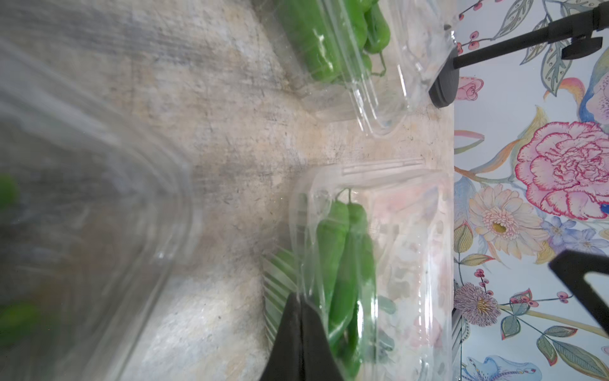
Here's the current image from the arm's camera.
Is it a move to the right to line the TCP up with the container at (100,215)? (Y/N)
N.
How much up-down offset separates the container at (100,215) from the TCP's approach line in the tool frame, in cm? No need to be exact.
4 up
